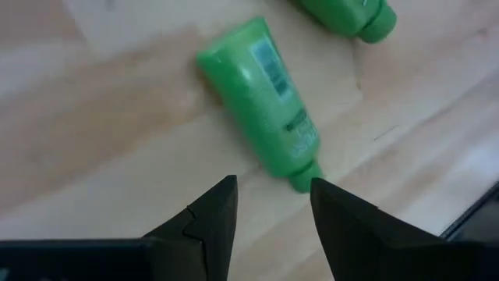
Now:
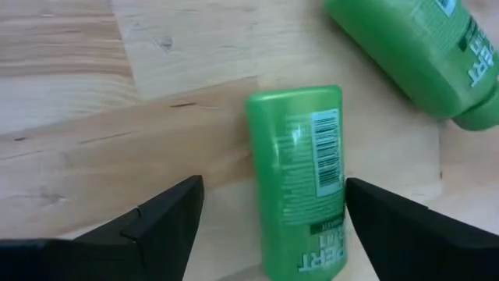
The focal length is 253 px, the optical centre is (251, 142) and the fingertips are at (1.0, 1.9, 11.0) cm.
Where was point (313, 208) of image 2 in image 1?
[282, 113]
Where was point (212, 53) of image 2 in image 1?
[151, 7]
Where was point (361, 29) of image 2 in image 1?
out of view
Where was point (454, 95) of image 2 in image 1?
[352, 14]
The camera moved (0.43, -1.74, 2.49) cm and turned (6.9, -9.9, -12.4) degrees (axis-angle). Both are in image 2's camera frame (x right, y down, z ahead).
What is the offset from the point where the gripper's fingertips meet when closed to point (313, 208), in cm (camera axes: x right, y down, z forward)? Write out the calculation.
In image 1: (282, 113)
Lens distortion: small
Corrected for the turn = (282, 113) rotated by (-6.9, 9.9, 12.4) degrees = (330, 155)
Parallax in y = 155 - 208 = -53 px
Pixels from centre = 155 - 142 = 13 px
Depth = (focal length × move down - pixels from centre × move ahead) / parallax = (253 × (-1.74) - 13 × 2.49) / (-53) = (-440.22 - 32.37) / (-53) = -472.59 / (-53) = 8.9 cm
Right of the camera = (x - centre x) × depth / focal length = (313 - 251) × 8.9 / 253 = 2.2 cm
Down from the camera = (y - centre y) × depth / focal length = (208 - 142) × 8.9 / 253 = 2.3 cm
From the fingertips = (right, down, depth) - fingertips = (2.2, 2.3, 8.9) - (1.0, 1.9, 11.0) = (1.2, 0.4, -2.1) cm
Would the fingertips close on that exact spot? yes
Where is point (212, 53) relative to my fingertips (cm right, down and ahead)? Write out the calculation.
In image 1: (151, 7)
Lens distortion: small
Corrected for the turn = (151, 7) rotated by (-6.9, 9.9, 12.4) degrees = (227, 36)
Parallax in y = 36 - 53 = -17 px
Pixels from centre = 36 - 142 = -106 px
Depth = (focal length × move down - pixels from centre × move ahead) / parallax = (253 × (-1.74) - (-106) × 2.49) / (-17) = (-440.22 - (-263.94)) / (-17) = -176.28 / (-17) = 10.4 cm
Right of the camera = (x - centre x) × depth / focal length = (212 - 251) × 10.4 / 253 = -1.6 cm
Down from the camera = (y - centre y) × depth / focal length = (53 - 142) × 10.4 / 253 = -3.7 cm
From the fingertips = (right, down, depth) - fingertips = (-1.6, -3.7, 10.4) - (1.0, 1.9, 11.0) = (-2.6, -5.6, -0.6) cm
Would the fingertips close on that exact spot? no
